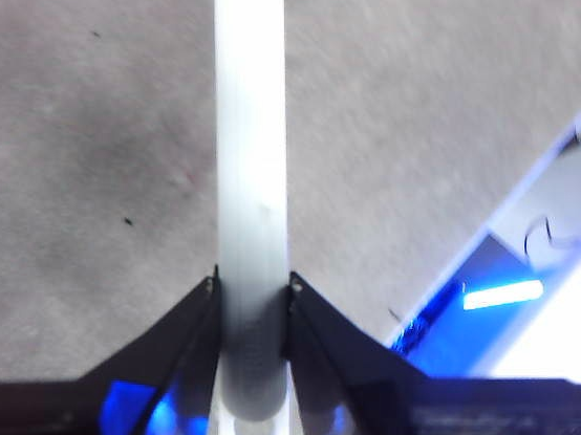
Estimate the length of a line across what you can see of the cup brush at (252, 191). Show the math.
Real size ≈ 1.7 cm
Edge pixels: (217, 192), (286, 191)
Size in the image = √((286 − 217)² + (192 − 191)²) = 69 px
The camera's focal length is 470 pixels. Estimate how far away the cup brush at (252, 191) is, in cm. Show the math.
Depth = focal length × real size / size in the image = 470 × 1.7 / 69 = 11.6 cm
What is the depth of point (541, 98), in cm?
29.0
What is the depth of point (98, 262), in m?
0.27
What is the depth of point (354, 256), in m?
0.27
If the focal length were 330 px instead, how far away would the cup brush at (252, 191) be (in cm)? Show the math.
Depth = focal length × real size / size in the image = 330 × 1.7 / 69 = 8.1 cm
